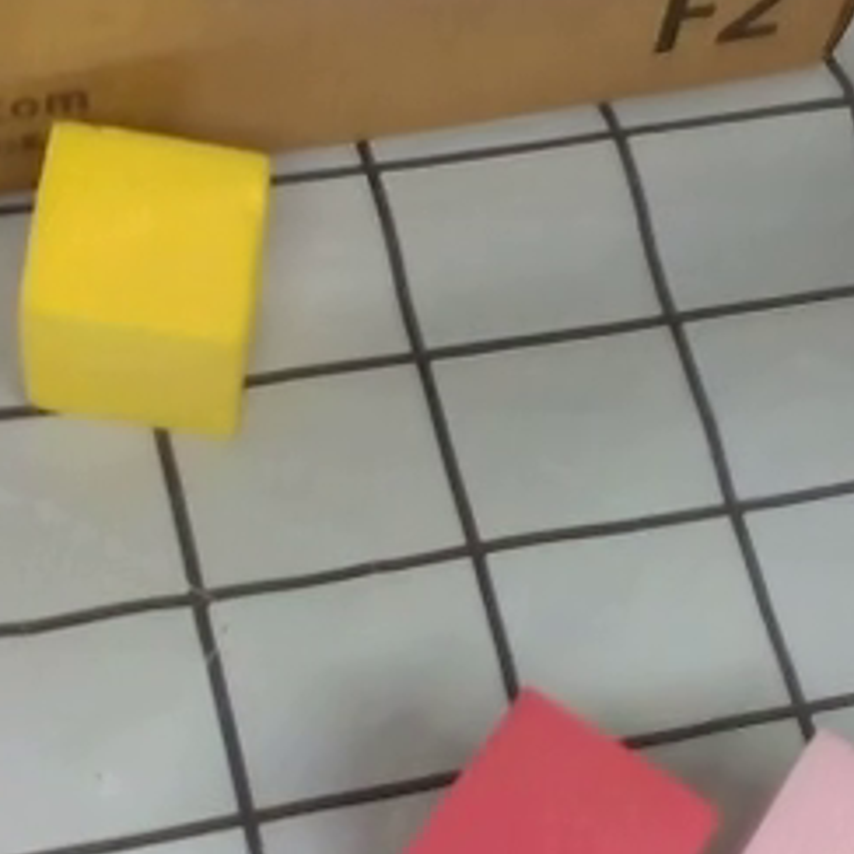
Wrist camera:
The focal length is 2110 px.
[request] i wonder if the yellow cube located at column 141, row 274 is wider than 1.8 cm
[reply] yes
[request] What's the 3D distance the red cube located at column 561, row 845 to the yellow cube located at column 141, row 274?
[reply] 11.4 cm or so.
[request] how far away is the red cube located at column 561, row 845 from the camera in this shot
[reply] The depth is 30.9 cm.
